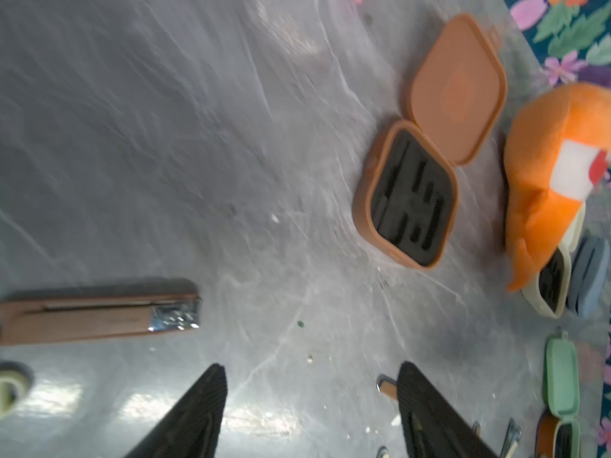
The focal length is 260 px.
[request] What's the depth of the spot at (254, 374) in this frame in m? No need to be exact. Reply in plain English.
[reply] Looks like 0.18 m.
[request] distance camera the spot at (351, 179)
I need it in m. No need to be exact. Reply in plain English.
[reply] It's roughly 0.22 m from the lens.
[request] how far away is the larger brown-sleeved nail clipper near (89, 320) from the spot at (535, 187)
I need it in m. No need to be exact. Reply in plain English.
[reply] Straight line: 0.41 m.
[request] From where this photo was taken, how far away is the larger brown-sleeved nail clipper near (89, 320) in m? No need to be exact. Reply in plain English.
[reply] I'd say 0.13 m.
